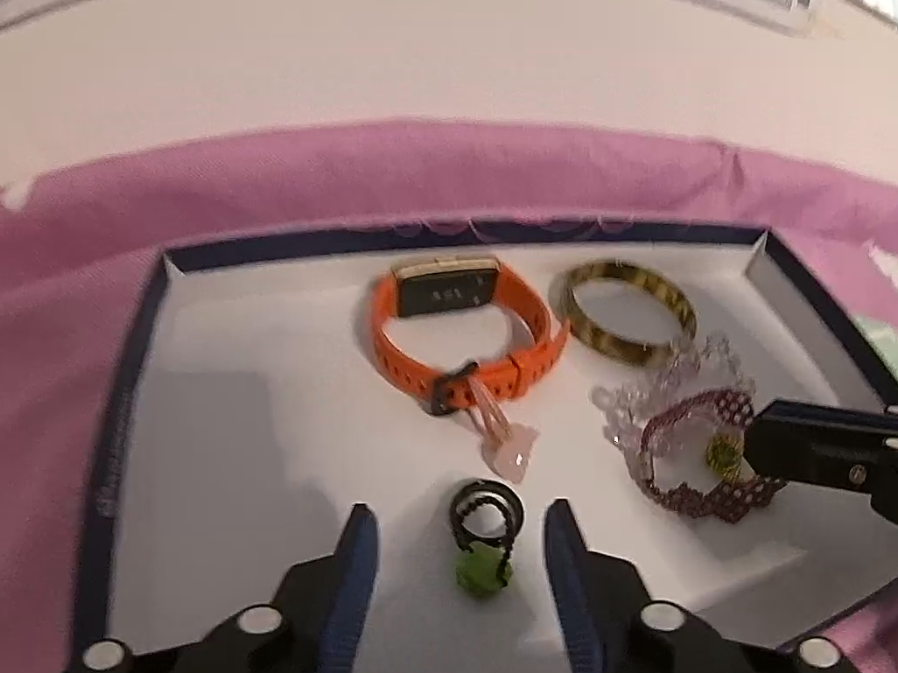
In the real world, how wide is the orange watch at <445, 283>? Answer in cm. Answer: About 6.8 centimeters.
